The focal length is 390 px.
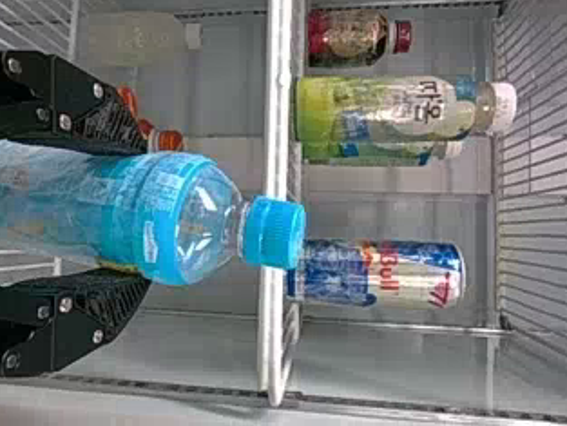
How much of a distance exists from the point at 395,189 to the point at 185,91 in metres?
0.370

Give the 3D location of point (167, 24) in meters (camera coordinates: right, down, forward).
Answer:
(-0.143, -0.232, 0.476)

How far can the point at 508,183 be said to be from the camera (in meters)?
0.528

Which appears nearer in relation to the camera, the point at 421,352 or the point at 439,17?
the point at 421,352

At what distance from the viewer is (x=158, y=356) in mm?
388

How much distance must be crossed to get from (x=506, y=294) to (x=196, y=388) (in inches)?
18.04

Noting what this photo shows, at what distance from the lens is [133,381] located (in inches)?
12.25

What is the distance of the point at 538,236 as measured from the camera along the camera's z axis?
0.459 meters

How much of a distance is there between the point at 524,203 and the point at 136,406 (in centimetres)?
53.2

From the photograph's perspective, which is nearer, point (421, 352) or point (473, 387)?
point (473, 387)

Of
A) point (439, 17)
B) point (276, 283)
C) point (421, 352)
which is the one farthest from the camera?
point (439, 17)

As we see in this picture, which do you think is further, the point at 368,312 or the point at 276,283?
the point at 368,312

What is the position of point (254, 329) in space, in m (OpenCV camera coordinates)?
(-0.039, 0.153, 0.518)

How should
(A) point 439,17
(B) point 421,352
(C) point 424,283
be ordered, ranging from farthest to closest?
(A) point 439,17, (B) point 421,352, (C) point 424,283

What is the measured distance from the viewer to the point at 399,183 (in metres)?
0.580

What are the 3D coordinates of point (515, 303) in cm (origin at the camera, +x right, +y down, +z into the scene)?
(31.6, 12.4, 54.2)

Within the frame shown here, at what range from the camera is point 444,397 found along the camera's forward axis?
0.304m

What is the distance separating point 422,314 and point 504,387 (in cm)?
25.1

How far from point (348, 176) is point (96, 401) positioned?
42.7 centimetres

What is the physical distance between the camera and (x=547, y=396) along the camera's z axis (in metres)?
0.316

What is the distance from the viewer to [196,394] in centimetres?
29.3

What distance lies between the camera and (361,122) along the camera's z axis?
31.8cm

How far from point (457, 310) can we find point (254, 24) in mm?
540
